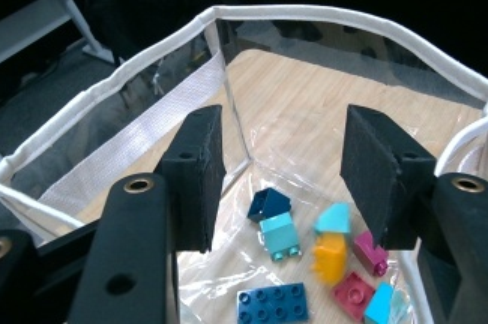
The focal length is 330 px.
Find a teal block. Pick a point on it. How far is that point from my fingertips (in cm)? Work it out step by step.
Where the fingertips would meet: pixel (278, 130), depth ≈ 10.8 cm
Teal block: pixel (278, 227), depth ≈ 31.6 cm
Forward = object depth - fingertip depth = 31.6 - 10.8 = 20.8 cm
Right of the fingertips ≈ 0.9 cm
Down from the fingertips ≈ 8.5 cm
Total distance = sqrt(forward^2 + right^2 + down^2) = sqrt(20.8^2 + 0.9^2 + 8.5^2) = 22.5 cm
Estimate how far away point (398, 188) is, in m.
0.081
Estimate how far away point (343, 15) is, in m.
0.224
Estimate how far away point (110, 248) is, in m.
0.056
